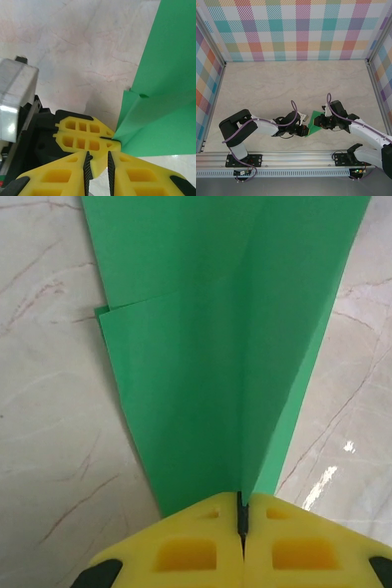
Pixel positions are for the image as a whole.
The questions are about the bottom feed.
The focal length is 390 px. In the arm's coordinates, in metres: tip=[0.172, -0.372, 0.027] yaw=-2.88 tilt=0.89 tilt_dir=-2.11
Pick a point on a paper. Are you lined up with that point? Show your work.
Paper: at (228, 277)
Spot straight below the gripper: (215, 508)
Gap right in the image ≈ 0.003 m
Gap up in the image ≈ 0.061 m
Image right, in the arm's axes = (cos(yaw), sin(yaw)) = (cos(-2.88), sin(-2.88)) = (-0.966, -0.259)
Image up, in the arm's axes = (-sin(yaw), cos(yaw)) = (0.259, -0.966)
Move = gap right · image right + gap up · image up = 0.003 · (-0.966, -0.259) + 0.061 · (0.259, -0.966) = (0.013, -0.060) m
Goal = tip + move = (0.172, -0.372) + (0.013, -0.060) = (0.185, -0.432) m
Length of the move = √(0.013² + (-0.060)²) = 0.061 m
Lined up (within 0.02 m)? 0.061 ≥ 0.02, so no
